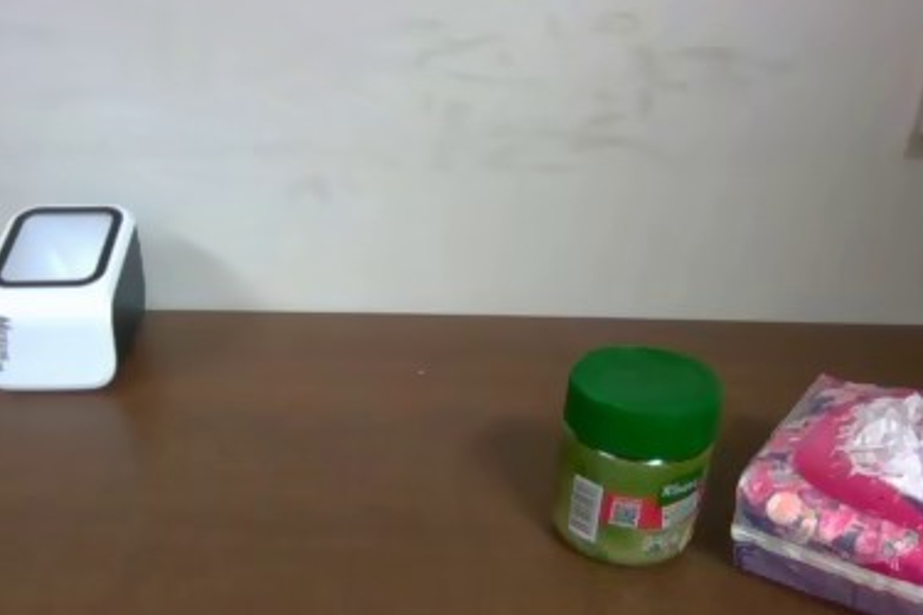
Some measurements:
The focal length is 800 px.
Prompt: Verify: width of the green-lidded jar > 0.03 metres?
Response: yes

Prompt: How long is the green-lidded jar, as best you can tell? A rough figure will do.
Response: roughly 0.10 metres

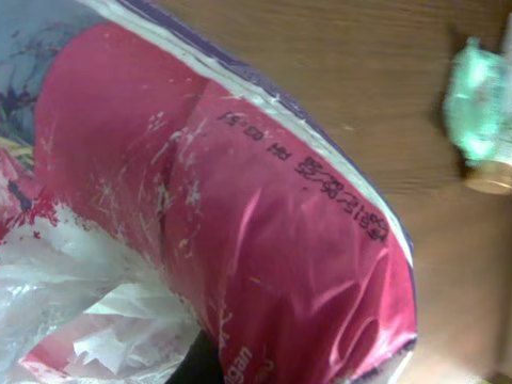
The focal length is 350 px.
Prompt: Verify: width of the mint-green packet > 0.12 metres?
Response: no

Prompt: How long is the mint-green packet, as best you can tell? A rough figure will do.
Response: roughly 0.14 metres

